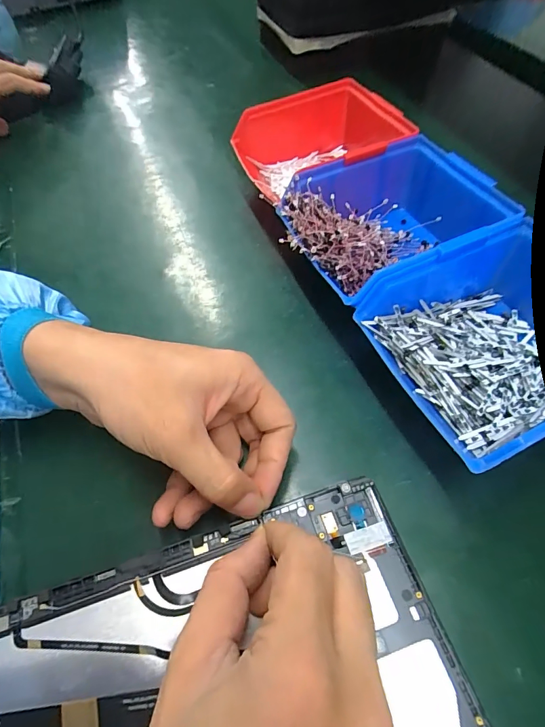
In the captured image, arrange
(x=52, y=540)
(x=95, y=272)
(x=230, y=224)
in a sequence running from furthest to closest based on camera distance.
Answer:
(x=230, y=224), (x=95, y=272), (x=52, y=540)

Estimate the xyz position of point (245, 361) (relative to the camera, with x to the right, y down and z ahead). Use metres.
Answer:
(-0.014, -0.001, 0.208)

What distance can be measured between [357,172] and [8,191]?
36.5 cm

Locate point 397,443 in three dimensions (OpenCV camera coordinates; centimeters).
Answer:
(8.1, 5.2, 25.0)

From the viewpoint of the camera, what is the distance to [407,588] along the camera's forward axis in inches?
7.21

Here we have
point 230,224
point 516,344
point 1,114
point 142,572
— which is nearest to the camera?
point 142,572

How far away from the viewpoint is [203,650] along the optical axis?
0.140 m

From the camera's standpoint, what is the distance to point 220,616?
0.494 ft

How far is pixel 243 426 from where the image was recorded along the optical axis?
0.769 ft

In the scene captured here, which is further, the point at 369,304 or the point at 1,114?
the point at 1,114

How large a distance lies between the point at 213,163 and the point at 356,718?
18.22 inches

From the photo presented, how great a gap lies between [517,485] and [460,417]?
2.08 inches

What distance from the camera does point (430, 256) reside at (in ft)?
0.791

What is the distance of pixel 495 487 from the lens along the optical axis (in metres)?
0.235

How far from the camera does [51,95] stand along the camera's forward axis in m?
0.476

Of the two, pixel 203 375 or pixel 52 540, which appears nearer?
pixel 203 375

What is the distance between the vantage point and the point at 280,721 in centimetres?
10.1

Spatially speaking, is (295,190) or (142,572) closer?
(142,572)

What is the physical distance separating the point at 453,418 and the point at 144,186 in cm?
37.1

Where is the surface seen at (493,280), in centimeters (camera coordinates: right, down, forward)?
(16.7, -6.3, 29.1)

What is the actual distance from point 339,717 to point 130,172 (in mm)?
477

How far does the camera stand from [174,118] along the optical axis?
0.484m

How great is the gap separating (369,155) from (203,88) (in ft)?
1.138
